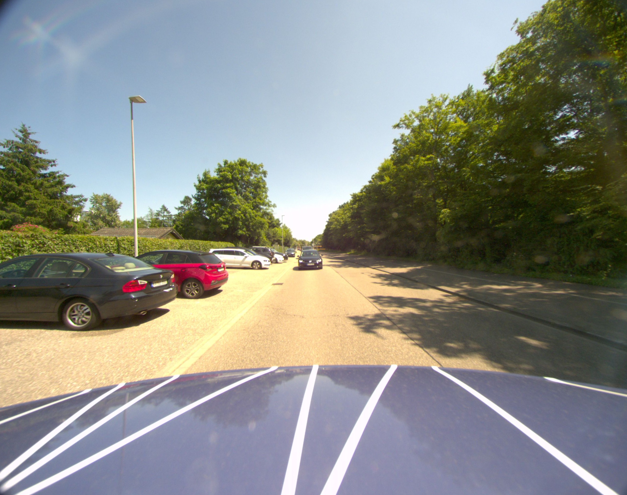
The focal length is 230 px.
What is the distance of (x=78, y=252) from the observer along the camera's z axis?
917 cm

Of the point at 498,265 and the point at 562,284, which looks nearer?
the point at 562,284

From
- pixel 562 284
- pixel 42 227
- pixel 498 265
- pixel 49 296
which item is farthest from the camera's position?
pixel 42 227

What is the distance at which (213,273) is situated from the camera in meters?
7.42

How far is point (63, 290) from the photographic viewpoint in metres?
4.26

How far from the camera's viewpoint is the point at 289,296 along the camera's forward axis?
8.31 metres

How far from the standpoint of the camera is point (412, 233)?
24213 mm

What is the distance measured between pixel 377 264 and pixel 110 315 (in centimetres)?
1710

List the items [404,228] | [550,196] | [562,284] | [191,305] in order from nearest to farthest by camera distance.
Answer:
1. [191,305]
2. [562,284]
3. [550,196]
4. [404,228]

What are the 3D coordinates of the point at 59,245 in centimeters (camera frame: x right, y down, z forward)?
(-923, -6, 855)

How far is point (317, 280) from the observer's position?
10.8 metres

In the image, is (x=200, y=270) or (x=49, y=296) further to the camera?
(x=200, y=270)

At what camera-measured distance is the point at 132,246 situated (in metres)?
11.8

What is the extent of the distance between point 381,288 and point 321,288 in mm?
2218

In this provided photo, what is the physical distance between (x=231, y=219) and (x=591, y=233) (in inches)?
1222

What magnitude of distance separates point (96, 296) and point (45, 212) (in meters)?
24.3

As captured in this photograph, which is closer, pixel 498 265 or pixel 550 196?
pixel 550 196

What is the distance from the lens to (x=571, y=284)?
771cm

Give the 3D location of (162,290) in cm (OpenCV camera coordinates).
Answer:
(-340, 98, 526)

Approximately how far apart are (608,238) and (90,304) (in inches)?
616

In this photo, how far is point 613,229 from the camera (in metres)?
7.73

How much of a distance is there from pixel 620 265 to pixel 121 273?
15.1m

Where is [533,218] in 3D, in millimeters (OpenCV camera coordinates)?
(9827, -1264, 10224)
